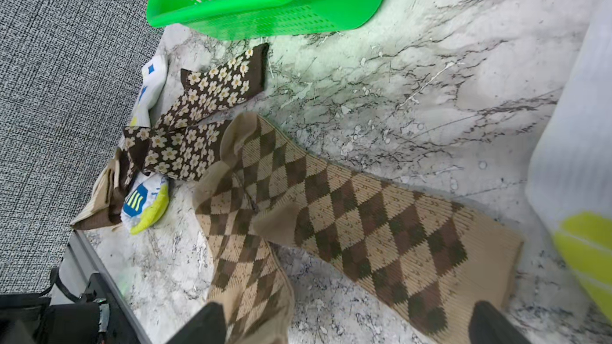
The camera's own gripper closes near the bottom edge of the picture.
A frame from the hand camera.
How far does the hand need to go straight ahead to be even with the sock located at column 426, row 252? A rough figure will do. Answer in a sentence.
Counting only the direction the gripper points, the sock located at column 426, row 252 is ahead of the jaw tips by 9 centimeters.

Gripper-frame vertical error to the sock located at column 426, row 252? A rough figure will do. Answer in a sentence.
In gripper coordinates, the vertical correction needed to align with the sock located at column 426, row 252 is 6 centimeters down.

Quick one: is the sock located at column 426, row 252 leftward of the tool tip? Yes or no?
no

